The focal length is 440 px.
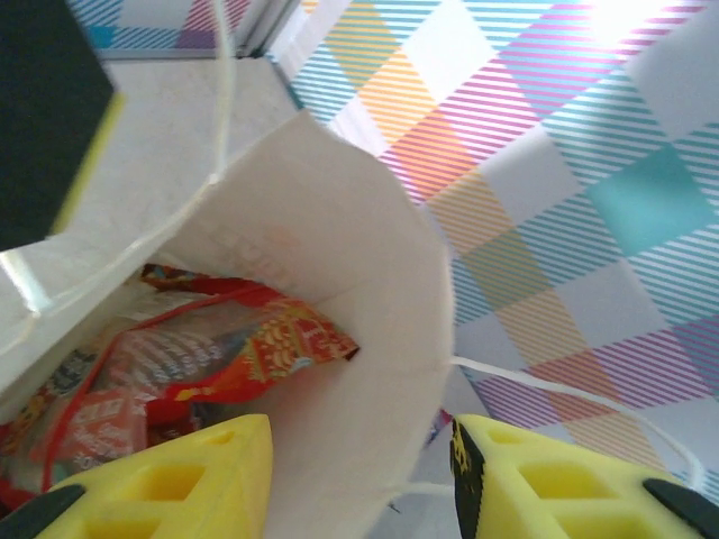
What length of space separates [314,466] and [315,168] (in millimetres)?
157

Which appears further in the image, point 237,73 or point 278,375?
point 237,73

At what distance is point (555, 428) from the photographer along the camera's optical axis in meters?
0.599

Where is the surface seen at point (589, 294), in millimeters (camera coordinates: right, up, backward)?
(274, -28, -512)

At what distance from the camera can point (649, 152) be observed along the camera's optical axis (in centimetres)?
43.0

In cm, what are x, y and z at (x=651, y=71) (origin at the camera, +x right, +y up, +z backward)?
(27.7, 18.7, -40.8)

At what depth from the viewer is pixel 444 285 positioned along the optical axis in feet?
0.804

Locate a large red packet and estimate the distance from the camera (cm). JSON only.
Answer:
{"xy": [169, 359], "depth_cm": 25.0}

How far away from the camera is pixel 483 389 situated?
646mm

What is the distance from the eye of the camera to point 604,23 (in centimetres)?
41.6

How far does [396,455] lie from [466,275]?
0.434 metres

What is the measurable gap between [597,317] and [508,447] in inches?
20.20

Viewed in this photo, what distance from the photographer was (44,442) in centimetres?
25.5

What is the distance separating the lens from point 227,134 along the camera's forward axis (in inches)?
20.99

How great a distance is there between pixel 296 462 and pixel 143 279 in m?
0.234

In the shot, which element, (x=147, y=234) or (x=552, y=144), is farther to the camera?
(x=552, y=144)

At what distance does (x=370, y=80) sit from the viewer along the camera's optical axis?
0.581 m

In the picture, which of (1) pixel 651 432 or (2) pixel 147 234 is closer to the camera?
(2) pixel 147 234
